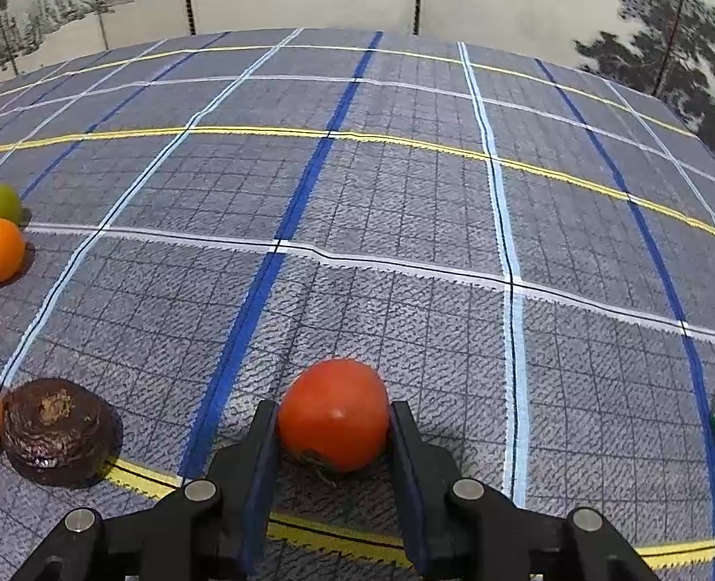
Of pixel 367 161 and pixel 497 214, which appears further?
pixel 367 161

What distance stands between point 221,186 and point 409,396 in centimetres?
15.1

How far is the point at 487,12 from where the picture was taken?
614 mm

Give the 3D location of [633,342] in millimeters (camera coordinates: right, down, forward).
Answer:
(124, 21, 151)

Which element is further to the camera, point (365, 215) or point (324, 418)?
point (365, 215)

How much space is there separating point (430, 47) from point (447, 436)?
441mm

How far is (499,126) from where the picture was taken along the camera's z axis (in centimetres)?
27.3

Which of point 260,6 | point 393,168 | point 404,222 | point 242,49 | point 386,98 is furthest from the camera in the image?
point 260,6

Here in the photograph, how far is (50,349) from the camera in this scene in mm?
137

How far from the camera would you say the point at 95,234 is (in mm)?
183

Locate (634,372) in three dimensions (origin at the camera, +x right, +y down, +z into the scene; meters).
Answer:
(0.118, 0.033, 0.141)

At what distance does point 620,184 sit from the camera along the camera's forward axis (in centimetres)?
23.9

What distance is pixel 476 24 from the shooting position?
639mm

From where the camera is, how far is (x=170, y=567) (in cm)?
5.1

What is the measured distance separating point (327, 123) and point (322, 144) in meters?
0.030

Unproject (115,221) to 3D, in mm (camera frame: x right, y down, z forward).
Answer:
(-130, -39, 191)

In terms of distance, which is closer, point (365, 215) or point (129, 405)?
point (129, 405)

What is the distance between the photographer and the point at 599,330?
6.09 inches

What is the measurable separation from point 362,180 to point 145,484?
177 millimetres

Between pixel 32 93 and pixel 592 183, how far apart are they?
663 mm

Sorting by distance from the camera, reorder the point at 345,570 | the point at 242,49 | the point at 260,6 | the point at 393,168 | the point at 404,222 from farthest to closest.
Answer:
the point at 260,6 → the point at 242,49 → the point at 393,168 → the point at 404,222 → the point at 345,570

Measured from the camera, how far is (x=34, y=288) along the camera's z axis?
15.8cm
